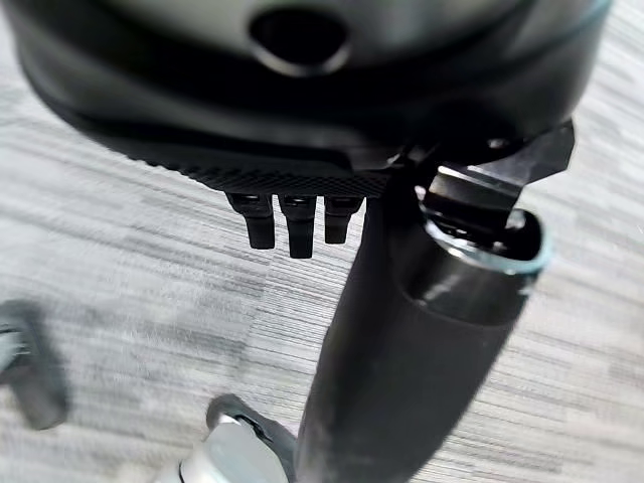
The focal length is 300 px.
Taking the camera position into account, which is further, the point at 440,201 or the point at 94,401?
the point at 94,401

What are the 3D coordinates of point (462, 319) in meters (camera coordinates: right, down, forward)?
(0.026, 0.013, 0.062)

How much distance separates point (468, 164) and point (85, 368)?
0.653 metres

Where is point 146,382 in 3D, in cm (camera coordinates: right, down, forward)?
(-32.1, 21.9, 51.5)

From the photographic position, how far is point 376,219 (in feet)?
0.242

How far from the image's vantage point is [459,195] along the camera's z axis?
0.063 meters

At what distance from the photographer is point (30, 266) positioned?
493mm

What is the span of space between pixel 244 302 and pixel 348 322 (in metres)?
0.508

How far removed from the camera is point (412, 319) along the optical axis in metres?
0.067

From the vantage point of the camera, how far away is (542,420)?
2.252ft

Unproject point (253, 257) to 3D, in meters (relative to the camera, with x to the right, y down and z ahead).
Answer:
(-0.154, 0.007, 0.561)

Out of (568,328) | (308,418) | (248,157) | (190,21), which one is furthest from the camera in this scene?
(568,328)

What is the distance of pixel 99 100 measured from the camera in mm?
48

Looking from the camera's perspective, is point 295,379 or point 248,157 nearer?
point 248,157

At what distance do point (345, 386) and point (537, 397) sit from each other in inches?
31.71

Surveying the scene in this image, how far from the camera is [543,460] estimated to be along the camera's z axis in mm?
682

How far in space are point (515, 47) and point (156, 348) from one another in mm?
612

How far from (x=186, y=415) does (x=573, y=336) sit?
0.840 metres

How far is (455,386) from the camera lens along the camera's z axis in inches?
2.87

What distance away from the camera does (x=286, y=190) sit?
0.277 ft

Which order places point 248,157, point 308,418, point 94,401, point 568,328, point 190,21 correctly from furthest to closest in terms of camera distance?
1. point 568,328
2. point 94,401
3. point 308,418
4. point 248,157
5. point 190,21

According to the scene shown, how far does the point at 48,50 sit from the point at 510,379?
81.8cm

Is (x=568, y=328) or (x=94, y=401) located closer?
(x=94, y=401)
